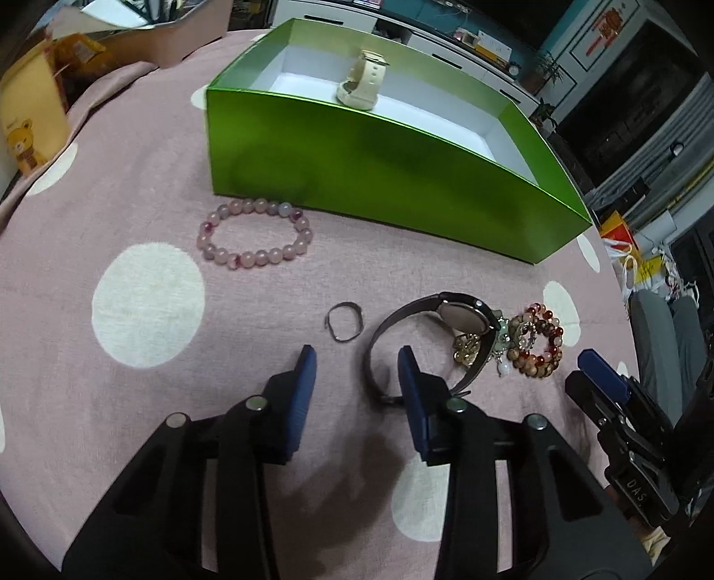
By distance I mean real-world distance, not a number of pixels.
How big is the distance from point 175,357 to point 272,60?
24.2 centimetres

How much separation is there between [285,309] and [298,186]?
69 millimetres

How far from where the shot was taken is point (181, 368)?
0.345 ft

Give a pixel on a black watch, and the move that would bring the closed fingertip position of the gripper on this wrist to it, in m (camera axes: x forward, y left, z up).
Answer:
[429,330], offset (0.026, -0.043, 0.007)

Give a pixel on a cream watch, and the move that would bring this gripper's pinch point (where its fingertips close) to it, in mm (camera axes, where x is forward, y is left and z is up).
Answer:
(359, 87), offset (65, -3, 205)

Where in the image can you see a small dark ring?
[344, 316]

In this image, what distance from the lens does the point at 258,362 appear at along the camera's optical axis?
0.12 meters

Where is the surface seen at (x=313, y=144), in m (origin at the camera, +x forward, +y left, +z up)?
(0.119, 0.021, 0.067)

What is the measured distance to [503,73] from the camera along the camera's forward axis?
1.32 m

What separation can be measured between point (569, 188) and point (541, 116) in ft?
8.58

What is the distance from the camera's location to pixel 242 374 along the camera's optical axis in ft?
0.38

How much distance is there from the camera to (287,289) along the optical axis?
14.0 centimetres

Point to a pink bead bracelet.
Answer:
(255, 240)

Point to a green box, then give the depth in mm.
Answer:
(393, 161), 129 mm

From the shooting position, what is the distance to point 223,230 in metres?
0.14

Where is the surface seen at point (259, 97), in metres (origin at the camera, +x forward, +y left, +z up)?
(0.092, 0.042, 0.080)

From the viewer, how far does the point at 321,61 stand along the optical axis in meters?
0.22

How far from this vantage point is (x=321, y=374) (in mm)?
127

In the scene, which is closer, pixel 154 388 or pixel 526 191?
pixel 154 388

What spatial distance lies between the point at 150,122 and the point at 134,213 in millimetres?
110

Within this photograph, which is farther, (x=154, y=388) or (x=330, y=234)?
(x=330, y=234)

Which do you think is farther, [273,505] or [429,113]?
[429,113]
